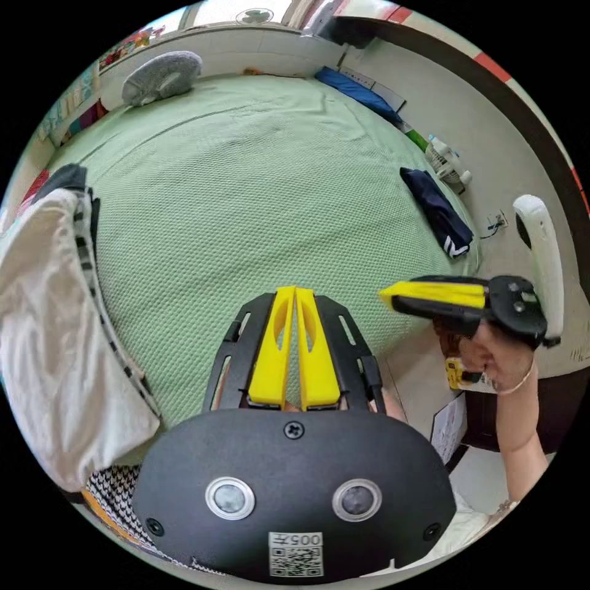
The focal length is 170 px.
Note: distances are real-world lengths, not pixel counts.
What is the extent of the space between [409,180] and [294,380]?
0.44m

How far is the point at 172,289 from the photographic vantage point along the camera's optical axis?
167 mm

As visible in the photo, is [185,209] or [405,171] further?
[405,171]

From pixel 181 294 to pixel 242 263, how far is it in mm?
80

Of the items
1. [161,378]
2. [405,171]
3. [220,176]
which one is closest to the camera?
[161,378]

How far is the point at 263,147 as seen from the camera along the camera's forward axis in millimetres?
238

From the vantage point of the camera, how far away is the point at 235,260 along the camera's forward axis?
19.7cm

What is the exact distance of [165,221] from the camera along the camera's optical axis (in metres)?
0.18

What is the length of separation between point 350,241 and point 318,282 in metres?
0.08

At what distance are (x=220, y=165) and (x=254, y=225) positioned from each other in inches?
5.50

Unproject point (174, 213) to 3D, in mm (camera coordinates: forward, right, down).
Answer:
(183, -169, -115)

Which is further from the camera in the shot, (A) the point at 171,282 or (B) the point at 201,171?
(B) the point at 201,171

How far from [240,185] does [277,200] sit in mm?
63

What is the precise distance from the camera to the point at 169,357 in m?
0.15

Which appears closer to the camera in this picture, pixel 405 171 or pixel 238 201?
pixel 238 201

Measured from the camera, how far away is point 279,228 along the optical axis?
214 millimetres

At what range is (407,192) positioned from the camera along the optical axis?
291 millimetres

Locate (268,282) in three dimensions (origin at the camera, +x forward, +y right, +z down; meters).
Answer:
(0.200, -0.035, -0.018)

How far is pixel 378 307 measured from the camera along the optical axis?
0.22 metres

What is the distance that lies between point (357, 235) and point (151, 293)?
28.2cm

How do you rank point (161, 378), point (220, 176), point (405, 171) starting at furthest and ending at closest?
point (405, 171) → point (220, 176) → point (161, 378)

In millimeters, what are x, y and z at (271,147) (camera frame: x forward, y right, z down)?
(241, -49, -275)

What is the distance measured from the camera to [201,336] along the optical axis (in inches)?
6.57
